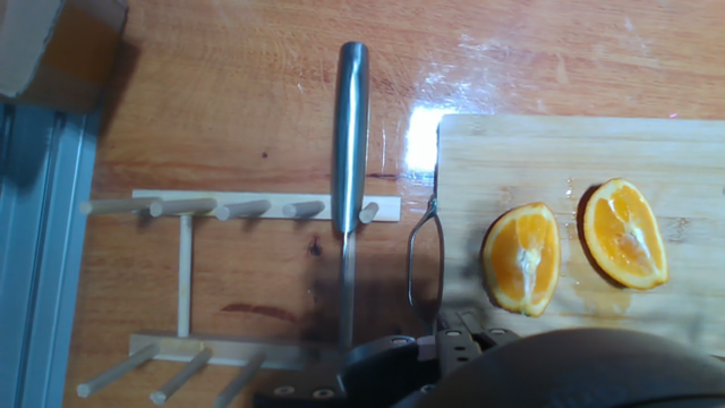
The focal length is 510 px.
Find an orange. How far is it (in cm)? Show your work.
Pixel: (522, 253)
Edges: (521, 206), (521, 312)
Apparent size = 312 - 206 = 106 px
Actual size ≈ 7.4 cm
Depth = focal length * actual size / apparent size = 510 * 7.4 / 106 = 35.6 cm
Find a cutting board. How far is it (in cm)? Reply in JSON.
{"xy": [517, 160], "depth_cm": 38.8}
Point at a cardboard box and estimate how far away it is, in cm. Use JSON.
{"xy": [47, 34], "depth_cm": 29.2}
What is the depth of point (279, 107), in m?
0.42
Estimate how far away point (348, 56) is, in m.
0.37
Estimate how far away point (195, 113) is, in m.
0.42
